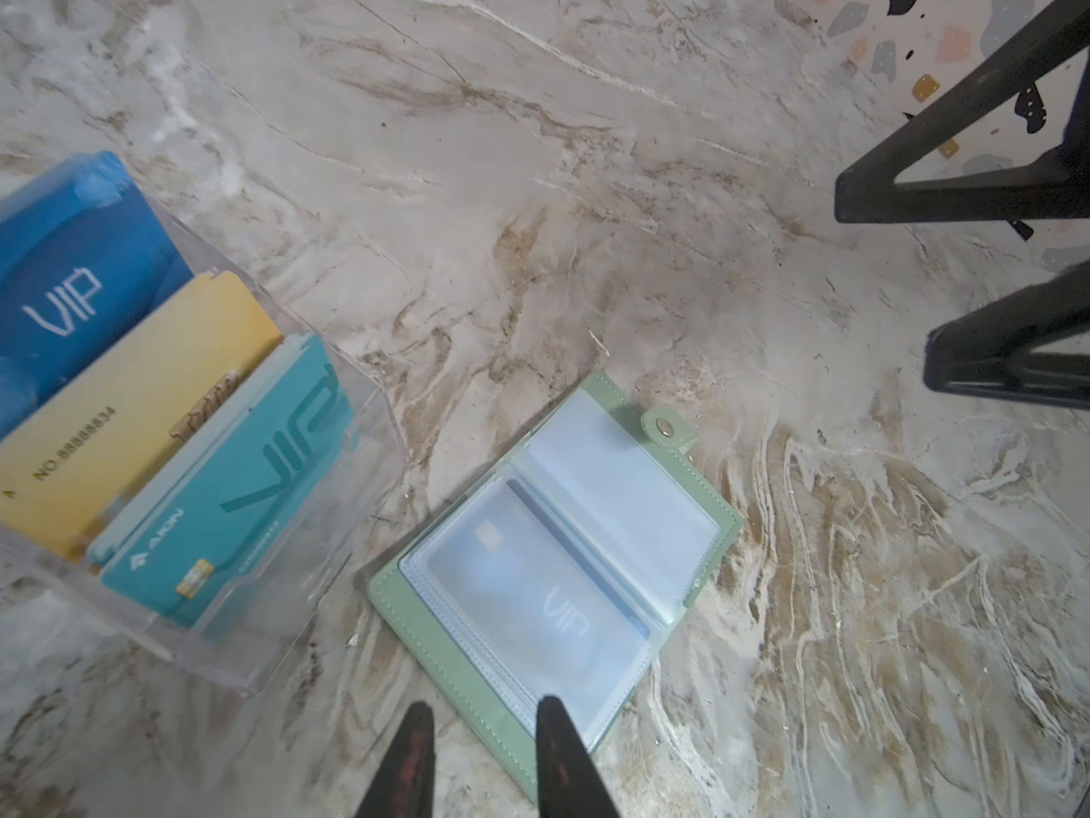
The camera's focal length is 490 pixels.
Input: How far back from the lens is the mint-green card holder? (in m) Digits only.
Output: 0.198
Input: Is the mint-green card holder more than 0.059 m wide, edge to edge? Reply YES or NO.
Output: YES
Input: what depth is the teal VIP card located at x=207, y=535 at
(in m) Digits only.
Output: 0.151
